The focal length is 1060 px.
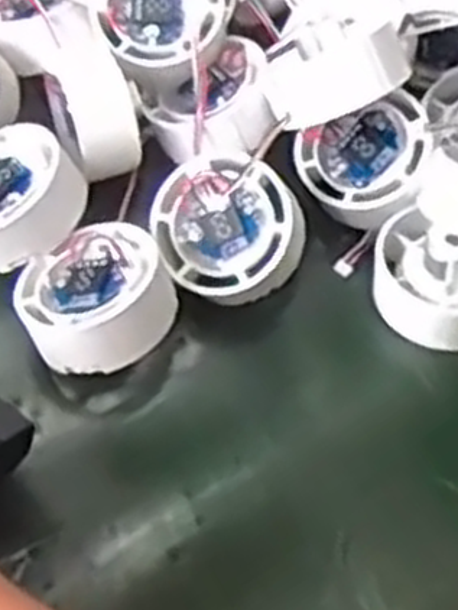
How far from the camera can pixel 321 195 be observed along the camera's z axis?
0.421 meters

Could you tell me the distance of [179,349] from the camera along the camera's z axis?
40.1cm

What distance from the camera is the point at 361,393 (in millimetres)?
415

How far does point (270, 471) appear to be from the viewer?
39.6 centimetres

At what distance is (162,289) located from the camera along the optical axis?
0.376 metres

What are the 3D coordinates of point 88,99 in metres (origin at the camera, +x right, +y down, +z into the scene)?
(-0.054, -0.079, 0.402)

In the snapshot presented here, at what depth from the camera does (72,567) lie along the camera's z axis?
367mm

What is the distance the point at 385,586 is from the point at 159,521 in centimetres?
7.8

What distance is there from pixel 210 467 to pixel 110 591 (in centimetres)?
5.5

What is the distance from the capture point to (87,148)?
0.400 m

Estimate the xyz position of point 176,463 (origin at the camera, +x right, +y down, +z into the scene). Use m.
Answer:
(-0.019, 0.055, 0.391)

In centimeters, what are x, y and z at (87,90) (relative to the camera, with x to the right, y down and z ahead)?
(-5.5, -8.3, 40.4)

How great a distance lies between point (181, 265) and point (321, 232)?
6.4 centimetres

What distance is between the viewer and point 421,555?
378 millimetres

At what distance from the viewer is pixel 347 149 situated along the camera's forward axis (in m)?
0.424
